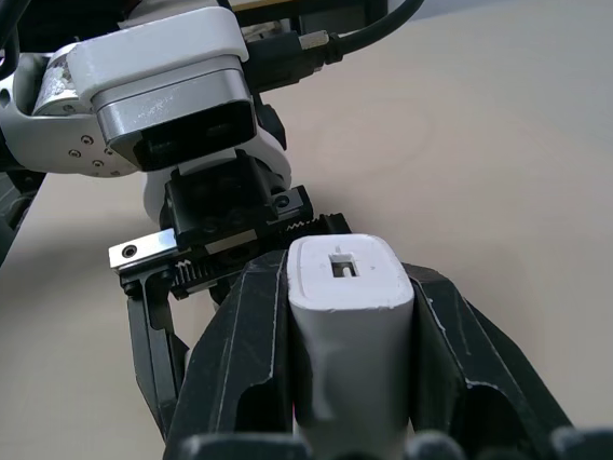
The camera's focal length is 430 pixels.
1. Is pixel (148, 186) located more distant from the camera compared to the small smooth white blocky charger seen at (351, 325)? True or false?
true
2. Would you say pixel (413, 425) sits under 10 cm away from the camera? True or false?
true
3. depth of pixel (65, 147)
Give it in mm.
222 mm
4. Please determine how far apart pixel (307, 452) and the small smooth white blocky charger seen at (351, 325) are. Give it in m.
0.024 m
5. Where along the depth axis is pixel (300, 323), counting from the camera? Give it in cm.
7.0 cm
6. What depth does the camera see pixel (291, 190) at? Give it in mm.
170 mm
